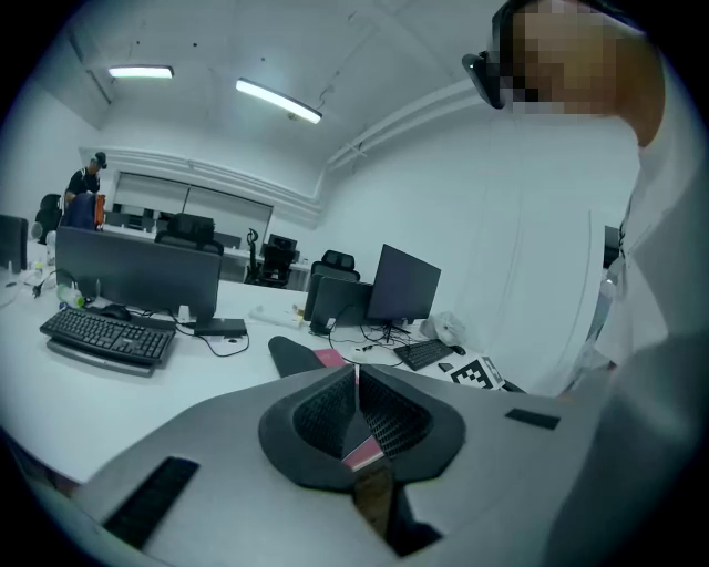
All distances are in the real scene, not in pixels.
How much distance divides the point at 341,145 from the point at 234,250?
9.338 feet

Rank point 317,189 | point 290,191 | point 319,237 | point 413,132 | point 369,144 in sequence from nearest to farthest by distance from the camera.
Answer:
point 413,132 → point 369,144 → point 290,191 → point 317,189 → point 319,237

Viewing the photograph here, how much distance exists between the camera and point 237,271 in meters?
3.035

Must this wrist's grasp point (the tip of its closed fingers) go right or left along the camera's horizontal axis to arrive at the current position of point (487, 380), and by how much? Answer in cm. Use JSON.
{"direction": "right", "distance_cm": 19.1}

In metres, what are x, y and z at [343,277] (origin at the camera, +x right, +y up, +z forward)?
(-0.127, 0.055, 1.738)

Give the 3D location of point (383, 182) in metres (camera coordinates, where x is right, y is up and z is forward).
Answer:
(0.383, 1.395, 2.093)

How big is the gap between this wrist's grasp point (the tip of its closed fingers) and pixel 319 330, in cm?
64.1

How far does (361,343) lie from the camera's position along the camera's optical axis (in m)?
0.748

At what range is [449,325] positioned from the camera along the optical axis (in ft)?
3.388

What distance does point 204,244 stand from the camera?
0.916 meters

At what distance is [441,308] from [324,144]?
3498 millimetres

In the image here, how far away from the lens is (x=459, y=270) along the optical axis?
1.211 meters

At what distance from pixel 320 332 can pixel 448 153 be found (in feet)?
6.686

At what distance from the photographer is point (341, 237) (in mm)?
2687

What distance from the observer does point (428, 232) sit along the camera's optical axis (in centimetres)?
148.5

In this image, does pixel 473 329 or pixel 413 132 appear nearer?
pixel 473 329

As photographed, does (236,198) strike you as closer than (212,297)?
No

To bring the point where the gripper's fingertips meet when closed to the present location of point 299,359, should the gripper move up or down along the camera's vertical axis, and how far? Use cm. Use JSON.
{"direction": "down", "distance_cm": 18.5}

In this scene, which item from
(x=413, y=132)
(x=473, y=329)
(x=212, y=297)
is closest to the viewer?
(x=212, y=297)

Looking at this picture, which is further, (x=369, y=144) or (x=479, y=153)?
(x=369, y=144)

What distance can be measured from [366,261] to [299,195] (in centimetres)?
183.9

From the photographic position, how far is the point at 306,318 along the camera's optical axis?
0.764 meters

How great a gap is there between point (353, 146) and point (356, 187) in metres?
0.669

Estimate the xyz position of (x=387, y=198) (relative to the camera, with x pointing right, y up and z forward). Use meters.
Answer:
(0.400, 1.085, 2.003)

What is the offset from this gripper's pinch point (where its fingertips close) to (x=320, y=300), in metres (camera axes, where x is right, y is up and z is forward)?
(-0.167, -0.028, 0.625)

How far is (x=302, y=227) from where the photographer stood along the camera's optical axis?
11.357 feet

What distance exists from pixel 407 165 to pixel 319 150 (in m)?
2.143
